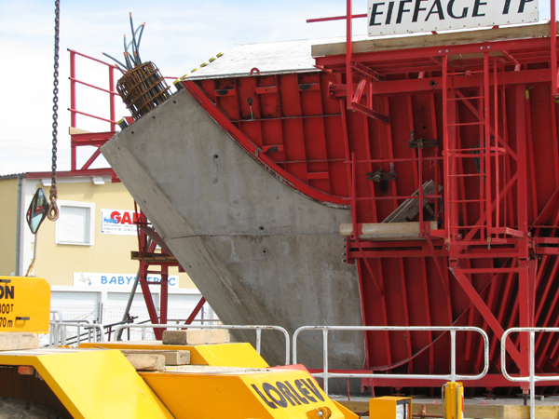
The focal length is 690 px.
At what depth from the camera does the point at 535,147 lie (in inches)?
391

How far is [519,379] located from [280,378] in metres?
3.79

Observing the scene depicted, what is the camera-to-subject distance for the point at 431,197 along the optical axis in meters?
10.1

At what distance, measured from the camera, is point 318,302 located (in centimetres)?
1120

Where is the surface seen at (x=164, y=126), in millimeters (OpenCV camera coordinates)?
(-1988, -1440, 11852)

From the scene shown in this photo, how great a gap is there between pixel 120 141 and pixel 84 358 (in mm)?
7850

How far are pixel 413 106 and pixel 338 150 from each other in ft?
4.69

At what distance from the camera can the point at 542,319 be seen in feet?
33.3

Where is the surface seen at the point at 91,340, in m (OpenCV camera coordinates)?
(-4.50, 3.14, 16.45)

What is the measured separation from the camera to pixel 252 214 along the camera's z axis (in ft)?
37.7

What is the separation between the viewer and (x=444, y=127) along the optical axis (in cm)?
904

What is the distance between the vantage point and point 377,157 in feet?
35.3

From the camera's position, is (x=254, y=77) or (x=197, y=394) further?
(x=254, y=77)

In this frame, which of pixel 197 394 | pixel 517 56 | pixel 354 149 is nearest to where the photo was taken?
pixel 197 394

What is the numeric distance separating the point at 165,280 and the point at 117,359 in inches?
464

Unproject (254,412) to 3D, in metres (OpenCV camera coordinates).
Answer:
(-0.17, 1.42, 4.79)

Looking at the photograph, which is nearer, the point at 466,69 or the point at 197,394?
the point at 197,394

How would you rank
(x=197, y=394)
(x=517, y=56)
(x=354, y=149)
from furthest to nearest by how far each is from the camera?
(x=354, y=149)
(x=517, y=56)
(x=197, y=394)

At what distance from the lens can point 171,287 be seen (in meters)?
32.0

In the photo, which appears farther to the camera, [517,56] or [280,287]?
[280,287]

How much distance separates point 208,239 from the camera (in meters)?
11.7

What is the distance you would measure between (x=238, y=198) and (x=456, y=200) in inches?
150

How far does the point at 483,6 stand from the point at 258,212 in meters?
4.77
